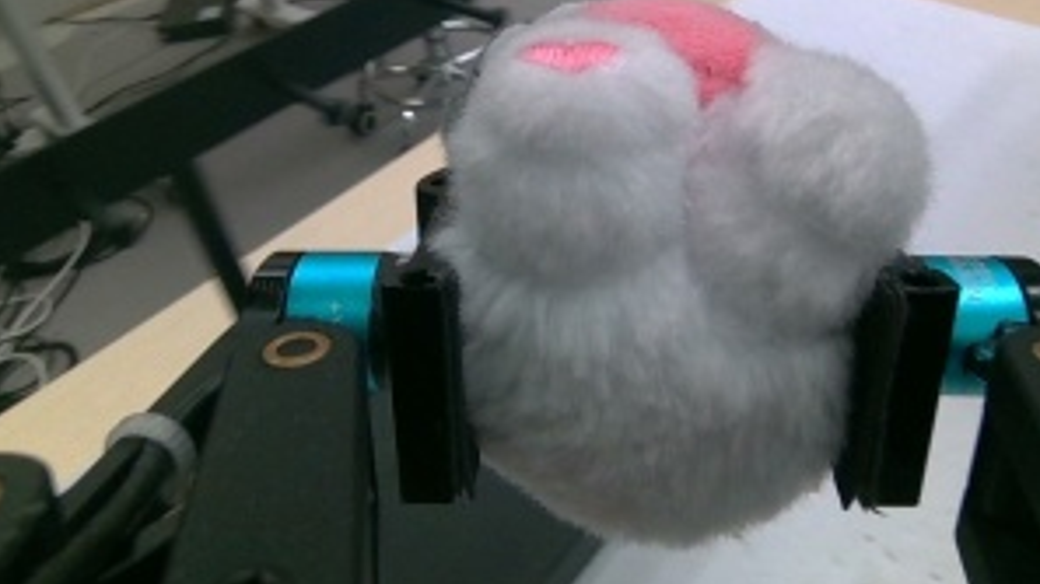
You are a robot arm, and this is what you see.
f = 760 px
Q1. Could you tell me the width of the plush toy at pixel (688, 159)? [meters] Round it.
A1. To fit around the plush toy at pixel (688, 159), the fingers should spread 0.04 m.

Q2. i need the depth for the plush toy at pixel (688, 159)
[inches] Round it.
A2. In camera coordinates, the plush toy at pixel (688, 159) has a depth of 3 in.

